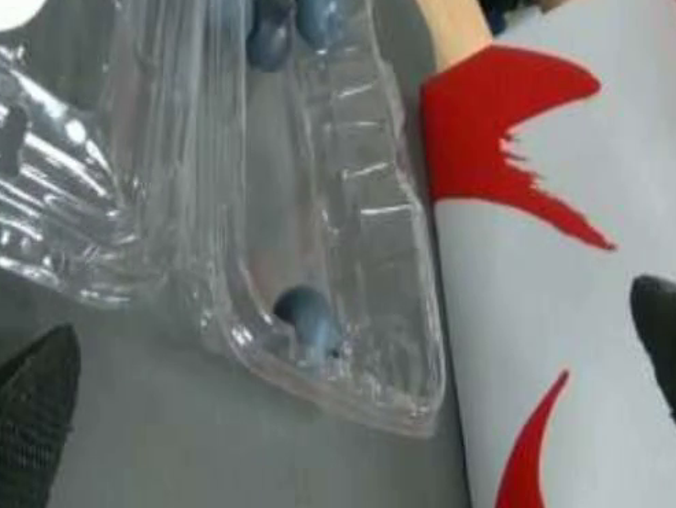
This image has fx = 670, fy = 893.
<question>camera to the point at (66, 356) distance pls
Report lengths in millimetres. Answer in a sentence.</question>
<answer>Seen from the camera, the point at (66, 356) lies at a depth of 110 mm.</answer>
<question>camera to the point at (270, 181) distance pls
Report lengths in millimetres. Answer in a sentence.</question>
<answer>Seen from the camera, the point at (270, 181) lies at a depth of 216 mm.</answer>
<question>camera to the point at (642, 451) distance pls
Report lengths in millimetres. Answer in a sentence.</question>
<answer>Seen from the camera, the point at (642, 451) lies at a depth of 268 mm.</answer>
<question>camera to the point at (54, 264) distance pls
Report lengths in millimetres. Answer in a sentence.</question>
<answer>Seen from the camera, the point at (54, 264) lies at a depth of 127 mm.</answer>
